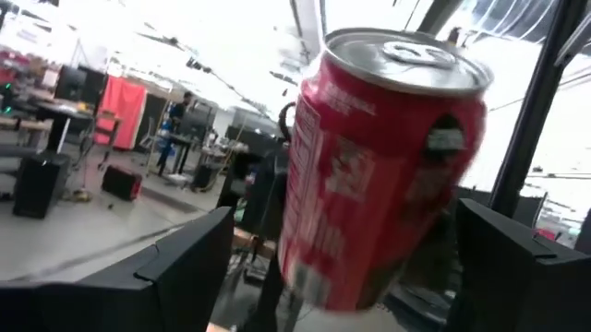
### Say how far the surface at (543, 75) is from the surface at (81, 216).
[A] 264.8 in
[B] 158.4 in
B

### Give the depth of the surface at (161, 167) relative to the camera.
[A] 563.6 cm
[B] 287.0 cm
A

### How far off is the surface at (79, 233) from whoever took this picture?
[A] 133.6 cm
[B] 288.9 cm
B

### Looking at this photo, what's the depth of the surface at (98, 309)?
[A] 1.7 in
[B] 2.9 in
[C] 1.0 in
A

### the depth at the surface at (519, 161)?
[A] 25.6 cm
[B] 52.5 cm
B

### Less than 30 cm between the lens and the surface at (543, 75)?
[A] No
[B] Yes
A

